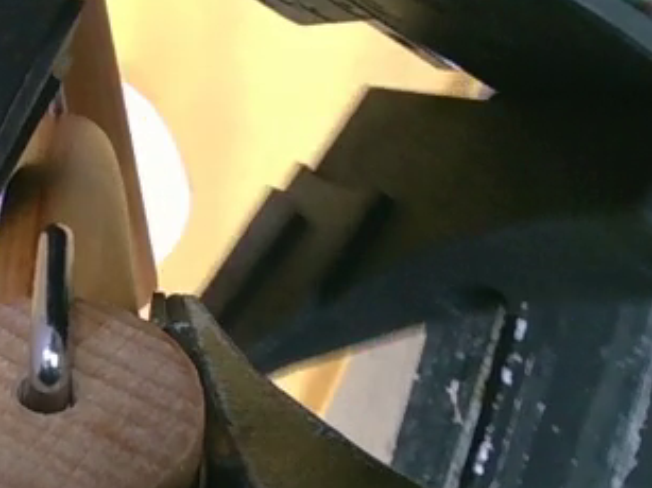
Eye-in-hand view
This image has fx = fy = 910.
The distance from the camera to the surface at (421,338) minus the distance to the surface at (370,291) comes out to 263 mm.
Looking at the surface at (9,245) and the surface at (591,340), the camera sits closer to the surface at (9,245).
Straight-line distance, the surface at (9,245) to the surface at (372,166): 59 mm.
As far as I can tell, the surface at (372,166) is 149 mm from the camera.
Comparing how far the surface at (415,160) and the surface at (555,342) are from the camera, the nearer is the surface at (415,160).
